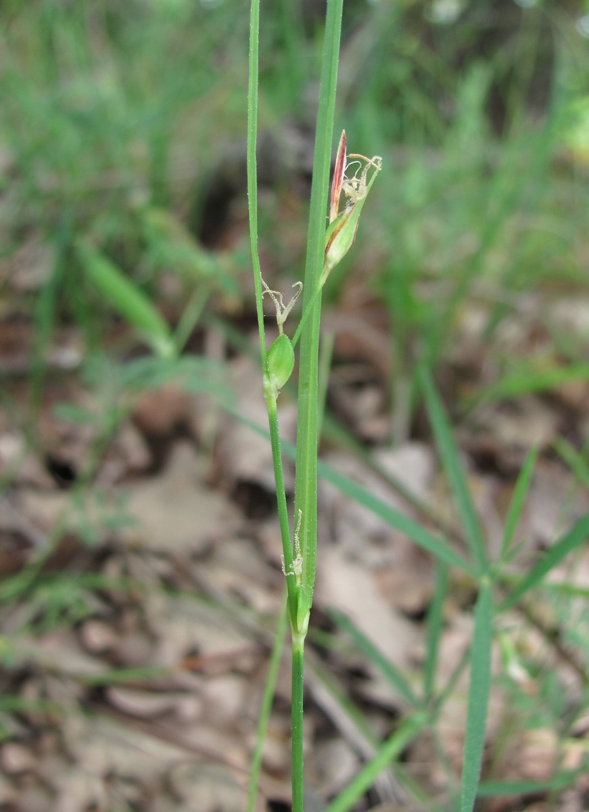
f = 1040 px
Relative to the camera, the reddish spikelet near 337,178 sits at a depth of 7.9 cm.
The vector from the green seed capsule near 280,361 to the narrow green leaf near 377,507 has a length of 3.3 cm.
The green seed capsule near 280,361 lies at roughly 7.8 cm from the camera.
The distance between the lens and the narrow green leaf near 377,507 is 10.7 cm.
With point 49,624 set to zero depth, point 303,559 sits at -6.4 cm.
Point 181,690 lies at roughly 14.5 cm from the camera.
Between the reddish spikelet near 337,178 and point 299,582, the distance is 3.1 cm.
